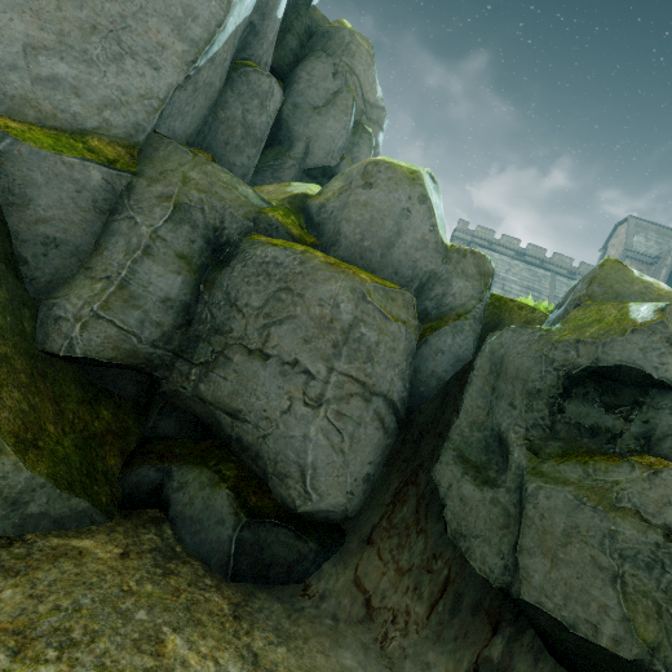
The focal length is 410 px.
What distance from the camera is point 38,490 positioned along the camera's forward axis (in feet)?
20.4

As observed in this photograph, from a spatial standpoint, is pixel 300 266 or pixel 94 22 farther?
pixel 94 22

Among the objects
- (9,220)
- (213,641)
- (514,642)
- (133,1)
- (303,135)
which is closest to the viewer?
(213,641)

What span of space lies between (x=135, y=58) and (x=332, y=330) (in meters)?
7.20

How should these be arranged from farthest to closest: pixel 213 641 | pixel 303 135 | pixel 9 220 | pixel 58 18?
pixel 303 135, pixel 58 18, pixel 9 220, pixel 213 641

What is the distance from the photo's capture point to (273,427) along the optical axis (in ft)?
24.7

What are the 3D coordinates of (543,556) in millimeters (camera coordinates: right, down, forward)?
(2647, 2817, 5205)

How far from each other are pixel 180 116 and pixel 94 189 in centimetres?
335

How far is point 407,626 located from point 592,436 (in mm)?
4336

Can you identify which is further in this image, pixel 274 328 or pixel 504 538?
pixel 274 328

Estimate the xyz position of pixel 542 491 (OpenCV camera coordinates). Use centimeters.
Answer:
(276, 209, 548)

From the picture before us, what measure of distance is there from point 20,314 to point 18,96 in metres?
4.17

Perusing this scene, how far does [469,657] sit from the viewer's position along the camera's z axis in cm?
627

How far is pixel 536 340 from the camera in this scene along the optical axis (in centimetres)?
662

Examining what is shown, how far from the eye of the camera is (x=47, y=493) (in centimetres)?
630

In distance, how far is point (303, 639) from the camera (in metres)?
6.31

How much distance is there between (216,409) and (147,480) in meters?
1.87

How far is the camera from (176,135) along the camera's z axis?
1020cm

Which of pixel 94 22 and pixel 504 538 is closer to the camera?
pixel 504 538

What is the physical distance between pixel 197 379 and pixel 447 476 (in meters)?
5.11

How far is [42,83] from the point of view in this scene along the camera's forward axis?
7.99 metres

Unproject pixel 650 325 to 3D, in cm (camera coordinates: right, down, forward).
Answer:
(411, -14, 541)

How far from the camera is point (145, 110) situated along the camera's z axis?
8.94 m
